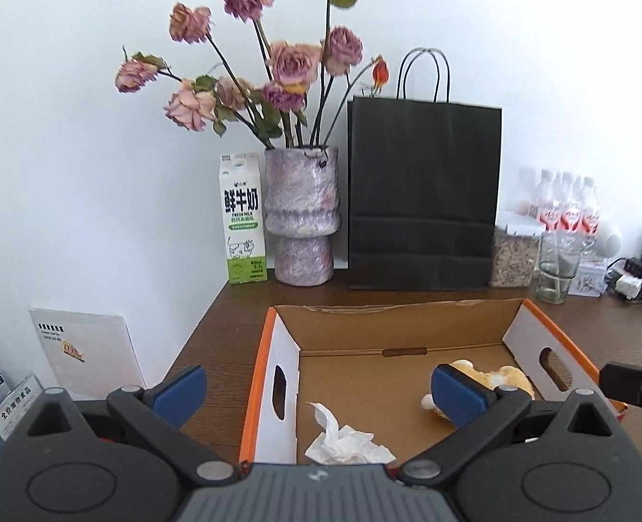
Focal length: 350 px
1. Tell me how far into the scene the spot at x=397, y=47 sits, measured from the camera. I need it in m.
0.564 m
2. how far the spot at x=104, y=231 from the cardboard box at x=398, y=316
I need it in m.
0.712 m
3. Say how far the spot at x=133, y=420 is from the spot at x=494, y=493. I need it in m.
0.080 m
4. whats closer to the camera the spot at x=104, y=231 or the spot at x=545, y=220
The spot at x=545, y=220
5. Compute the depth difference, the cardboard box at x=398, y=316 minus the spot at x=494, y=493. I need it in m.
0.364 m
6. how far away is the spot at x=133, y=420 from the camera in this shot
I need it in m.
0.071 m
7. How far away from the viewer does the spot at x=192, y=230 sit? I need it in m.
0.726 m
